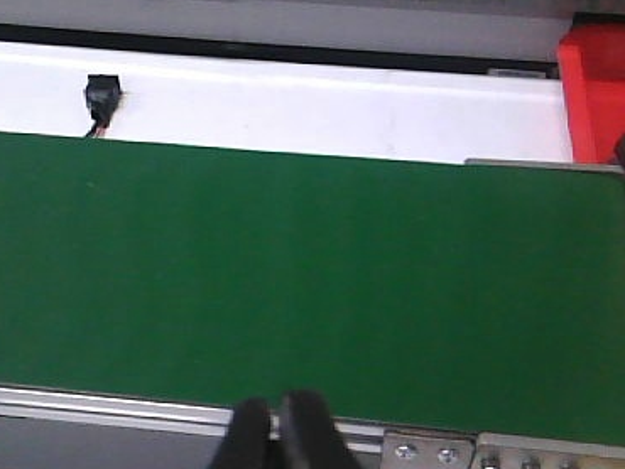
Of the two, the green conveyor belt seen at (157, 274) and the surface at (475, 75), which one is farther back?
=> The surface at (475, 75)
I'd like the distance from the camera to the surface at (338, 363). In millimeters, please.
=> 331 millimeters
How far does the camera sit from the surface at (345, 184)? In millimeters, please.
=> 399 millimeters
If I'm looking through this camera, how far away is the surface at (463, 169)? In millimeters, please.
=> 406 millimeters
Which is the far one, the surface at (424, 210) or the surface at (169, 113)?
=> The surface at (169, 113)
Q: distance between the green conveyor belt seen at (157, 274) and the surface at (345, 184)? In millimeters, please.
=> 101 millimeters
